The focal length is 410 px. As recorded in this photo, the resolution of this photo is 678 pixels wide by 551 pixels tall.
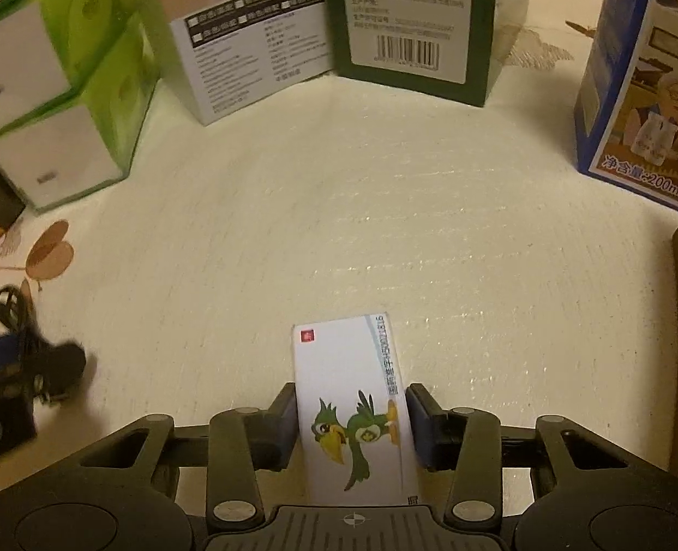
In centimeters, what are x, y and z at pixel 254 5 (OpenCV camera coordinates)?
(-6.2, -19.3, 24.1)

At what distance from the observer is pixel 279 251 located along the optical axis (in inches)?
8.38

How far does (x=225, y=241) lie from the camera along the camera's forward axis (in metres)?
0.22

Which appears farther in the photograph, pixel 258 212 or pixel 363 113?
pixel 363 113

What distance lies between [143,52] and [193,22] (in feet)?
0.40

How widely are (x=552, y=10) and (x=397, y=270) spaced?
486mm

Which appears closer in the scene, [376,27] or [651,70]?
[651,70]

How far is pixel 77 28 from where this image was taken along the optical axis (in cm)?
18.8

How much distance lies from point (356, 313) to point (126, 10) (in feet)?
1.06

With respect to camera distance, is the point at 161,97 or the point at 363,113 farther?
the point at 161,97

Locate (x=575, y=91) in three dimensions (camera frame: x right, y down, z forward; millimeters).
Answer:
(203, -163, 286)

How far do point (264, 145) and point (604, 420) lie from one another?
258 millimetres

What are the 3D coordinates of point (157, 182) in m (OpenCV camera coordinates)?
(-0.127, -0.066, 0.261)

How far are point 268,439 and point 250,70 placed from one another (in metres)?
0.28

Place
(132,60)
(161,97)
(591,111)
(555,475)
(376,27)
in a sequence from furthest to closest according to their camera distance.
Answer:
(161,97) > (132,60) > (376,27) > (591,111) > (555,475)

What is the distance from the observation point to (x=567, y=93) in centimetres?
28.4

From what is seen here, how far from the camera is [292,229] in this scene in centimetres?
22.1

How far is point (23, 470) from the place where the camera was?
0.498ft

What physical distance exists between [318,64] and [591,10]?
464 millimetres

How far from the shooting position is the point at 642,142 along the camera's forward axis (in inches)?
7.29

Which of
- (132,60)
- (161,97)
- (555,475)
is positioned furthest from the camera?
(161,97)

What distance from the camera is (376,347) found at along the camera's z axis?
132 mm

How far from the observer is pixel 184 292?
205 millimetres
